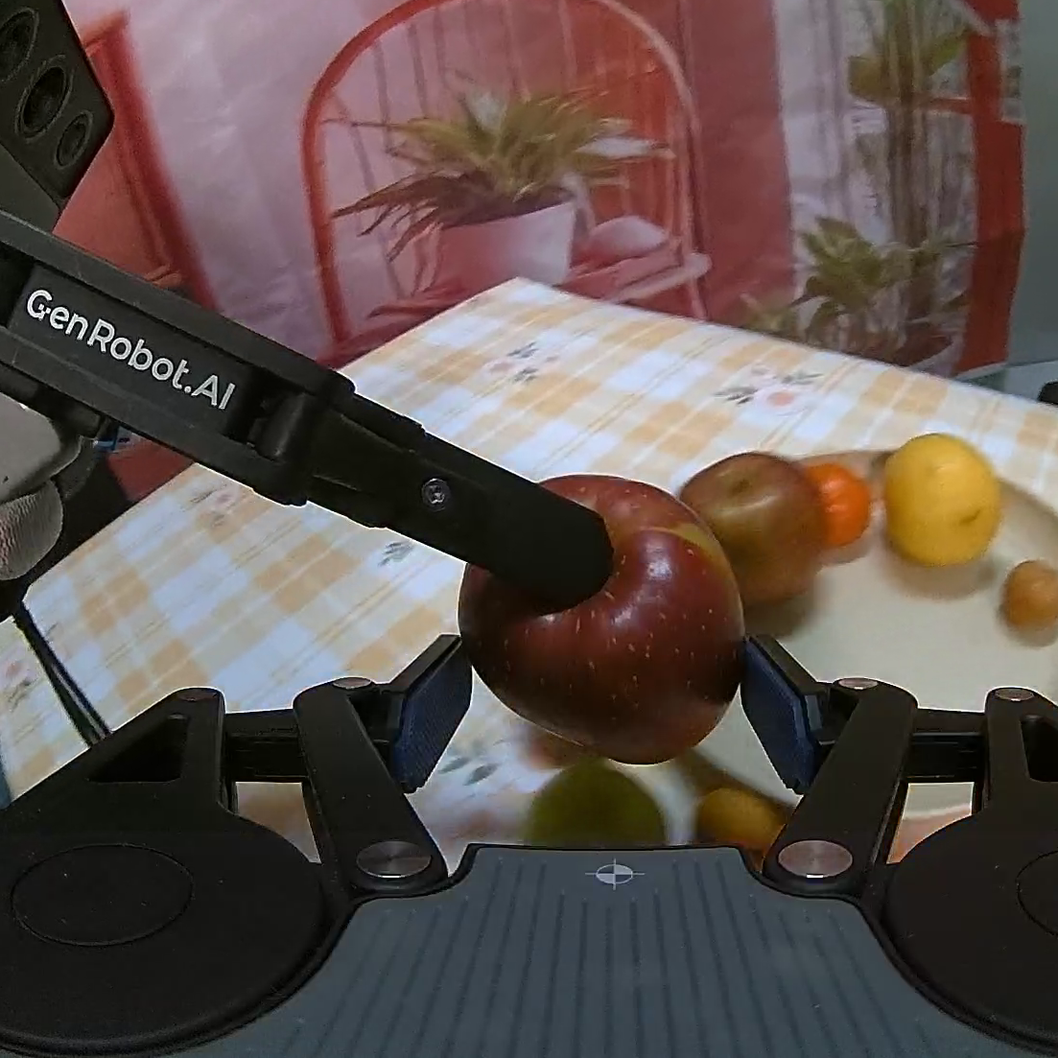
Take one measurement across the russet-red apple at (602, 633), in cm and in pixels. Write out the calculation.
Real span ~ 5.1 cm
Edge pixels: (526, 718), (702, 524)
Span in pixels = sqrt((702 - 526)**2 + (718 - 524)**2) = 262 px
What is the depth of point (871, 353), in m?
0.913
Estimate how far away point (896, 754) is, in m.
0.075
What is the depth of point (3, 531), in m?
0.111
